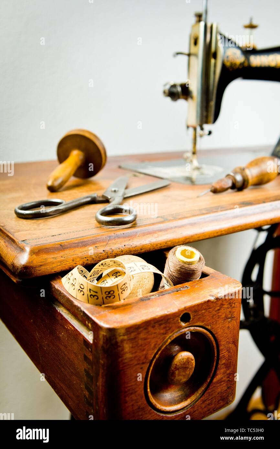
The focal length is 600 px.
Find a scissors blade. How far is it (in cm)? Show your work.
Location: (146, 188)
Opposite edges: (124, 194), (169, 181)
Size in pixels = √((169 − 124)² + (194 − 181)²) = 47 px
True size ≈ 6.3 cm
Distance from the camera = focal length × true size ÷ size in pixels = 600 × 6.3 ÷ 47 = 80.4 cm
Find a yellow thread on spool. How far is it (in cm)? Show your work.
Location: (184, 265)
Opposite edges: (162, 283), (199, 253)
Size in pixels = √((199 − 162)² + (283 − 253)²) = 48 px
True size ≈ 4.8 cm
Distance from the camera = focal length × true size ÷ size in pixels = 600 × 4.8 ÷ 48 = 60.0 cm
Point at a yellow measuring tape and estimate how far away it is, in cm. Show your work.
Location: (107, 281)
Opposite edges: (64, 287), (161, 273)
Size in pixels = √((161 − 64)² + (287 − 273)²) = 98 px
True size ≈ 9.1 cm
Distance from the camera = focal length × true size ÷ size in pixels = 600 × 9.1 ÷ 98 = 55.7 cm
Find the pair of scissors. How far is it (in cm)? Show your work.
Location: (92, 199)
Opposite edges: (16, 214), (169, 182)
Size in pixels = √((169 − 16)² + (214 − 182)²) = 156 px
True size ≈ 18.9 cm
Distance from the camera = focal length × true size ÷ size in pixels = 600 × 18.9 ÷ 156 = 72.7 cm
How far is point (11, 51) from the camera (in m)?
1.04
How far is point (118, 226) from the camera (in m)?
0.67
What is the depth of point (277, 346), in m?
1.15
